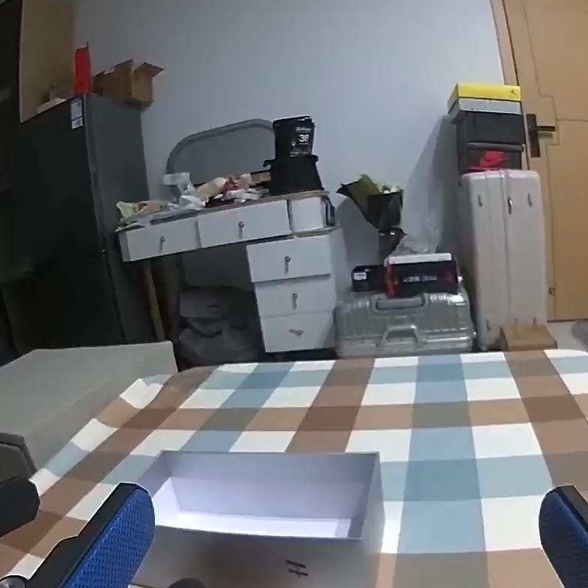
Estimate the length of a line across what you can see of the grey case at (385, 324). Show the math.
True size ≈ 46.2 cm
Endpoints: (336, 327), (471, 319)
Size in pixels = √((471 - 336)² + (327 - 319)²) = 135 px
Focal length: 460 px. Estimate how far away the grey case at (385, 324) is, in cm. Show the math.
Depth = focal length · true size / size in pixels = 460 · 46.2 / 135 = 157.4 cm
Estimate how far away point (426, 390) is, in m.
0.571
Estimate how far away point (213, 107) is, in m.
2.032
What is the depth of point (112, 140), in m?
1.845
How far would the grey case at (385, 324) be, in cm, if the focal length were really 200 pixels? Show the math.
Depth = focal length · true size / size in pixels = 200 · 46.2 / 135 = 68.4 cm
